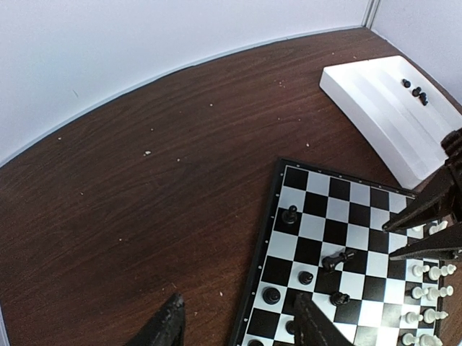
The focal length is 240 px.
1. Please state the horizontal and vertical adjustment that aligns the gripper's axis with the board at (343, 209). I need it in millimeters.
It's 137 millimeters right and 72 millimeters down.
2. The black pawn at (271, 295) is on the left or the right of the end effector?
Looks like right.
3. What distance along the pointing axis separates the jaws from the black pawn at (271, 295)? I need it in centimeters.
Approx. 10.8 centimeters.
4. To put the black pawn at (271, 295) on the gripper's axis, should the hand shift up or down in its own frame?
The gripper should go down.
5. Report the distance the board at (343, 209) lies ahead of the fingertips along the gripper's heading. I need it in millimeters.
Around 195 millimeters to go.
